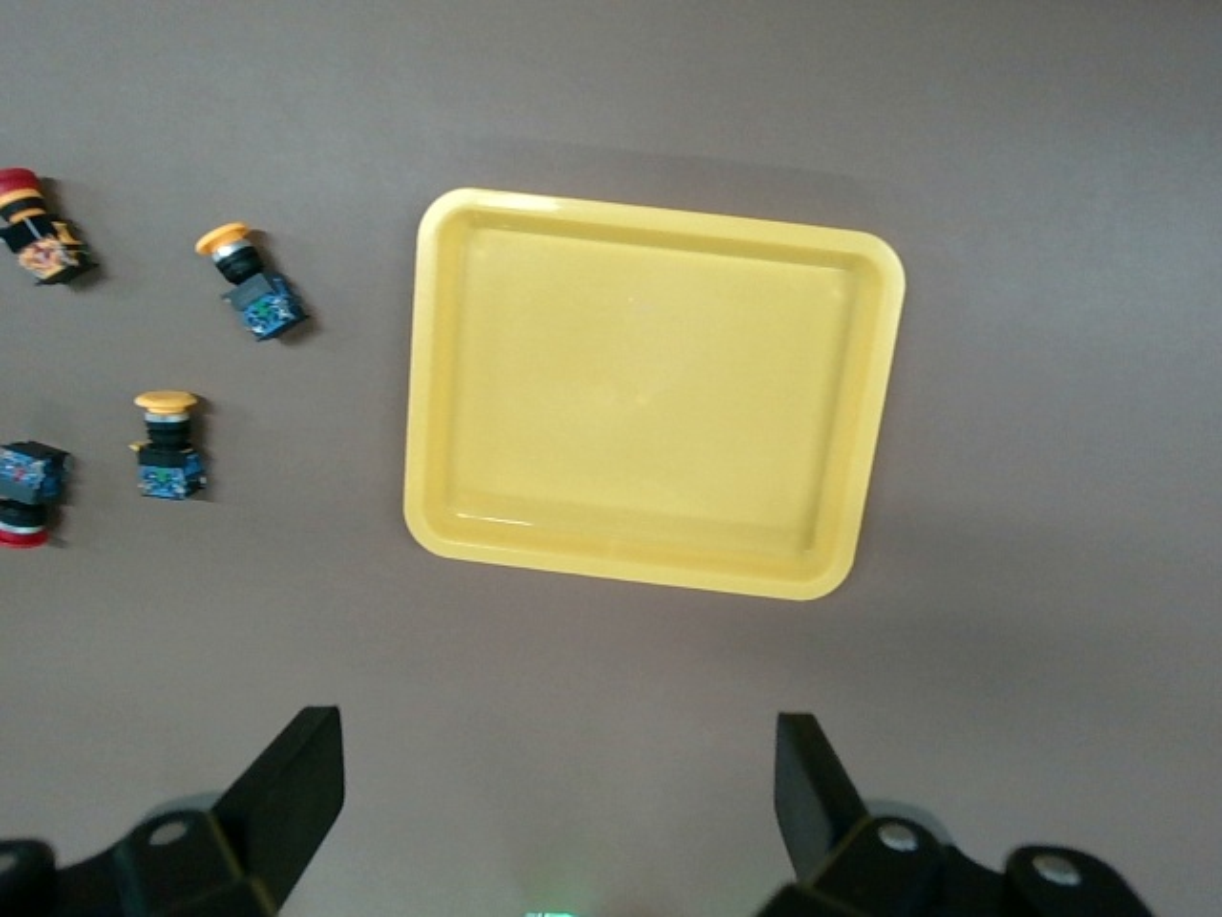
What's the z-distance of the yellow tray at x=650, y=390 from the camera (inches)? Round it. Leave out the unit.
22

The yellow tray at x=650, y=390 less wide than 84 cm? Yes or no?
yes

